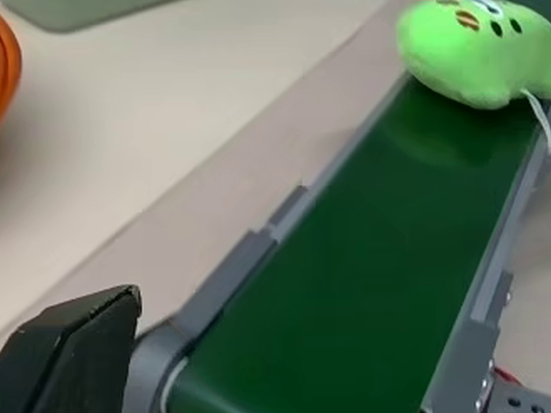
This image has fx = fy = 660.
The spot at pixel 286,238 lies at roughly 275mm from the camera.
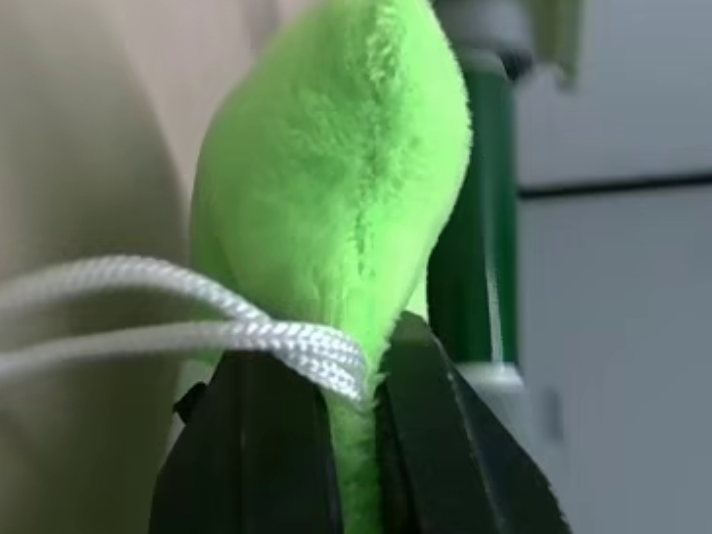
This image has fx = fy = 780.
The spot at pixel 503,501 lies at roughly 66mm from the camera.
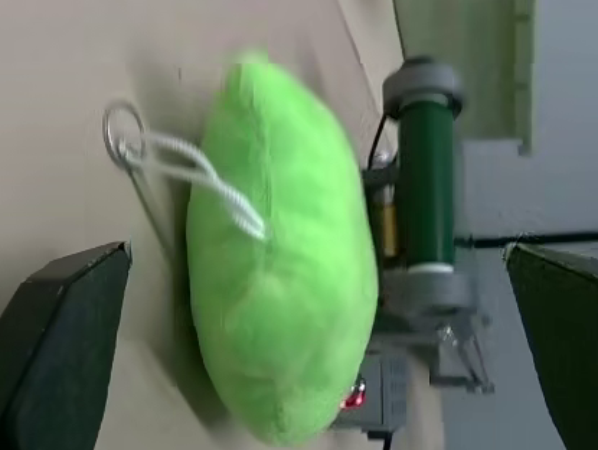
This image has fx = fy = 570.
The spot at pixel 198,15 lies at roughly 176mm from the camera.
